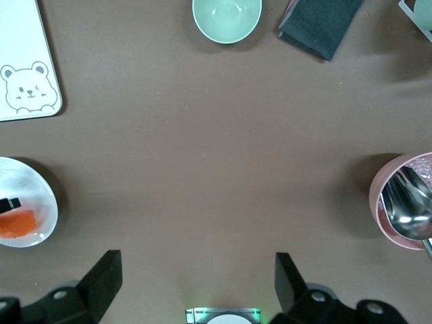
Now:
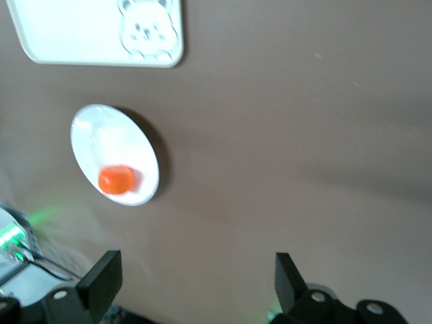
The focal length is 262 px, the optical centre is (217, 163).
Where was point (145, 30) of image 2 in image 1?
[28, 91]
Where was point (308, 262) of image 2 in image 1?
[197, 249]
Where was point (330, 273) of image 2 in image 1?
[215, 252]
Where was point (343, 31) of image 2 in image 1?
[167, 77]
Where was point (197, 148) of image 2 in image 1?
[88, 176]
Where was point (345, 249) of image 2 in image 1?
[218, 228]
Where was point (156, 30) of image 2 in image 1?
[38, 90]
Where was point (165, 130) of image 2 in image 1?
[57, 168]
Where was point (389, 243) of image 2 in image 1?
[242, 213]
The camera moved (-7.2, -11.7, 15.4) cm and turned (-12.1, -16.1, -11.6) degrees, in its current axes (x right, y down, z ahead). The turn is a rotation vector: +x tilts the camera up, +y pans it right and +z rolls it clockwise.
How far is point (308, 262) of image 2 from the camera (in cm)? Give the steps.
Match in image 1: (197, 249)
Lens distortion: small
With the camera's turn undone = (197, 249) rotated by (12.1, 16.1, 11.6) degrees = (259, 193)
Disparity in y = 193 - 262 = -69 px
Pixels from centre = 193 - 163 = 30 px
Depth = (focal length * move down - pixels from centre * move ahead) / disparity = (262 * (-11.7) - 30 * 15.4) / (-69) = (-3065.4 - 462) / (-69) = -3527.4 / (-69) = 51.1 cm
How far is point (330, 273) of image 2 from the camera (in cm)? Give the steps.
Match in image 1: (215, 252)
Lens distortion: small
With the camera's turn undone = (215, 252) rotated by (12.1, 16.1, 11.6) degrees = (276, 201)
Disparity in y = 201 - 273 = -72 px
Pixels from centre = 201 - 163 = 38 px
Depth = (focal length * move down - pixels from centre * move ahead) / disparity = (262 * (-11.7) - 38 * 15.4) / (-72) = (-3065.4 - 585.2) / (-72) = -3650.6 / (-72) = 50.7 cm
